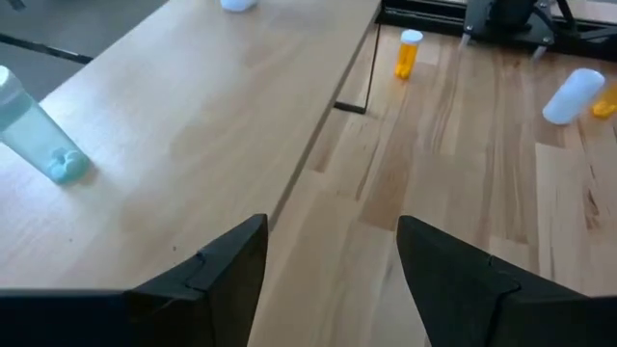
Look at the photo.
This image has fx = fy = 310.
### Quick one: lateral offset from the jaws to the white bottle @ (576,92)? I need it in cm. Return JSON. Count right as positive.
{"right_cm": 29.1}

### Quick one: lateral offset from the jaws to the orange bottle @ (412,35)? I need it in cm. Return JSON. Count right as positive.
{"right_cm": 12.1}

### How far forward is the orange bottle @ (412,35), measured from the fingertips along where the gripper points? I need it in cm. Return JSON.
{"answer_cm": 34.8}

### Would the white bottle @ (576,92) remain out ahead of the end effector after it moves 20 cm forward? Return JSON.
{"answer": true}

